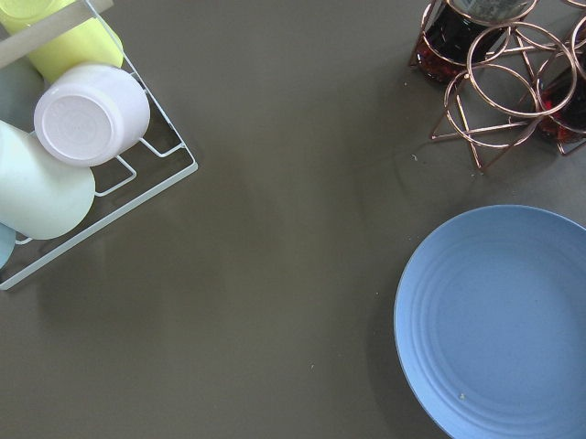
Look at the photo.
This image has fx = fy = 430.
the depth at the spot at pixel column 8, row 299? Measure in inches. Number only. 16.3
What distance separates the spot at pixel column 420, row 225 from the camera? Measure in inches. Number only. 16.7
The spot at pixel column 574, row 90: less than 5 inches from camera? Nope.
